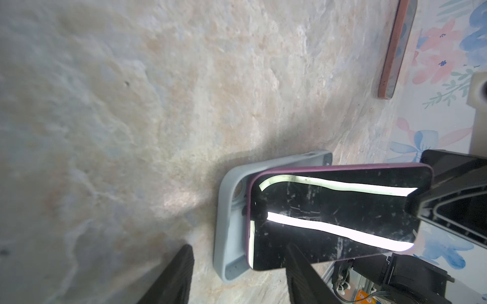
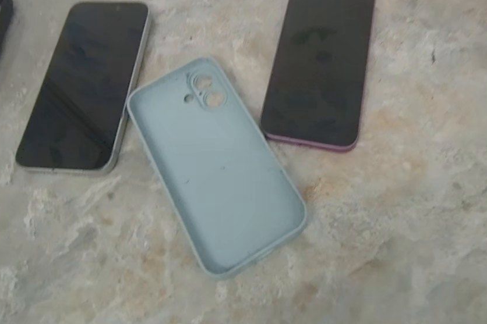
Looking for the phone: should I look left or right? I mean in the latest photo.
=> right
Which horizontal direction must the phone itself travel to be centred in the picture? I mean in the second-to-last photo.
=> left
